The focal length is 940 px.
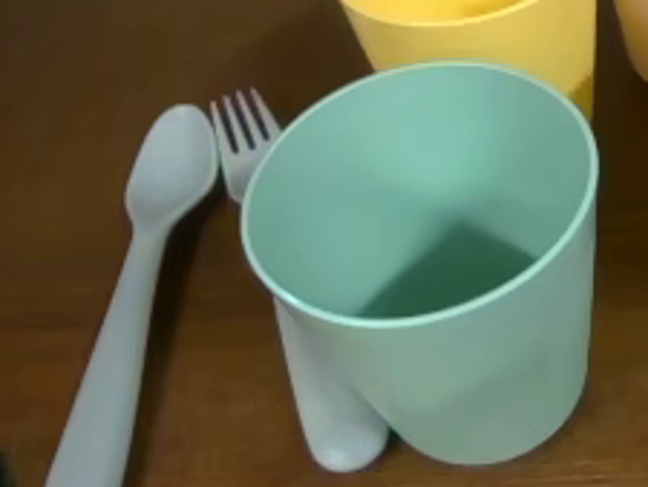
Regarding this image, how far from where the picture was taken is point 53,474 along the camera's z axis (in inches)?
11.06

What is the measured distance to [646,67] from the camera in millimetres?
302

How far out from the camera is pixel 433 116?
229 mm

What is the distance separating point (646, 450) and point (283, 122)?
0.614 feet

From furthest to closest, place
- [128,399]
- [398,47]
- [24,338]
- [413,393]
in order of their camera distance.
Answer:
1. [24,338]
2. [128,399]
3. [398,47]
4. [413,393]

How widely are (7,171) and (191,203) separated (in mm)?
97

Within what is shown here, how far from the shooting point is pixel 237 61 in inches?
15.41

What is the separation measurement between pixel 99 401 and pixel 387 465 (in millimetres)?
89

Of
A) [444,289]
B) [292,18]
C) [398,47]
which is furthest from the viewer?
[292,18]

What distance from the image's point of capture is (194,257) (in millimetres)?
327

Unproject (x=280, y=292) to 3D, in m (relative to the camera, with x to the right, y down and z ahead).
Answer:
(-0.008, 0.010, 0.194)

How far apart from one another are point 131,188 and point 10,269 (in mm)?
51

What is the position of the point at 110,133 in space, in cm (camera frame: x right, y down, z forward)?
(-8.2, -4.4, 38.6)

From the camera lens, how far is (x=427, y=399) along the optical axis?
209 millimetres

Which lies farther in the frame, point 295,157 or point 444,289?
point 444,289

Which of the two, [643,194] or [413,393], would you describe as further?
[643,194]

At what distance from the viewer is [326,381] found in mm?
270

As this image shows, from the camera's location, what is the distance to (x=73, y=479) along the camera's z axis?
0.276m

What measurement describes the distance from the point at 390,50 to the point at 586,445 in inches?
4.55

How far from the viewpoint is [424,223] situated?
25.5 cm

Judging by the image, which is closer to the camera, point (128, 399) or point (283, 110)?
point (128, 399)

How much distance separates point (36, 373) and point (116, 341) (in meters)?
0.032

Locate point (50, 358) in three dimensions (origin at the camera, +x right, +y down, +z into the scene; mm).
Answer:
(-84, 36, 319)
